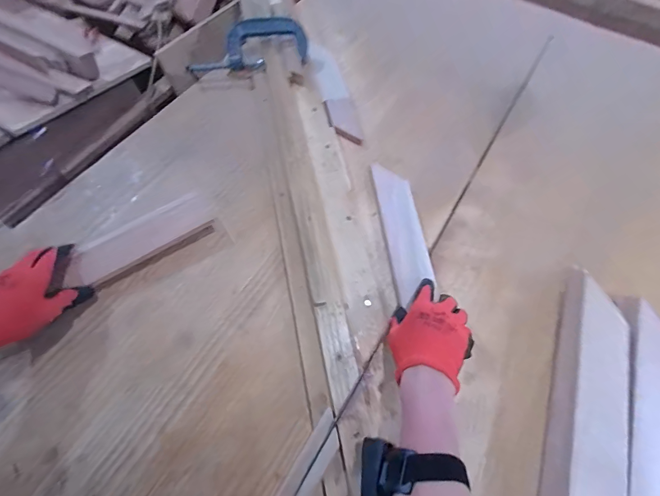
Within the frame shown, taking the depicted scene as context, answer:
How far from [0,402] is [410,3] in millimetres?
1483

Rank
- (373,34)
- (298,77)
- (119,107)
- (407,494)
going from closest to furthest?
(407,494) → (298,77) → (119,107) → (373,34)

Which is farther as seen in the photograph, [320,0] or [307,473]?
[320,0]

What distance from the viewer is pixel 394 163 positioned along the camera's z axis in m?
0.654

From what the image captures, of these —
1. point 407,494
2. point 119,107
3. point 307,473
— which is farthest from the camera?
point 119,107

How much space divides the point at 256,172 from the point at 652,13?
167.7 cm

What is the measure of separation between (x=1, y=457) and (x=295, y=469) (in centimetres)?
37.1

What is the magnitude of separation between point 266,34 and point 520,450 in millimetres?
879

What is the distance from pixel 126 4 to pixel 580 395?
1.570 m

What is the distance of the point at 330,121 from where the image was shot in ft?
2.248

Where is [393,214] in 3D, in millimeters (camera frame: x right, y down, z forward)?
(114, -60, 593)

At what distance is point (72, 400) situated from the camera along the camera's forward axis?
17.71 inches

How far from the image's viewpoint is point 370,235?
566 mm

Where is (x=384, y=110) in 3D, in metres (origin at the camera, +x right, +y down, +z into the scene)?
(0.119, -0.302, 0.732)

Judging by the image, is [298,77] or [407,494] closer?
[407,494]

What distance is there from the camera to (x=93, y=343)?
19.02 inches

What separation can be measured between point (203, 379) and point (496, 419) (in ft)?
1.323

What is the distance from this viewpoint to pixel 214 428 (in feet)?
1.443

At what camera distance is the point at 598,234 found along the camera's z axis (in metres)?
0.635

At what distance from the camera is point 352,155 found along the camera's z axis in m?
0.650

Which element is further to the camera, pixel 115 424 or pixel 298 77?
pixel 298 77

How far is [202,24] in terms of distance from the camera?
1.017 metres

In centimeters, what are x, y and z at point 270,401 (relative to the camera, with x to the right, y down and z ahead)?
(-8.1, 20.9, 45.4)
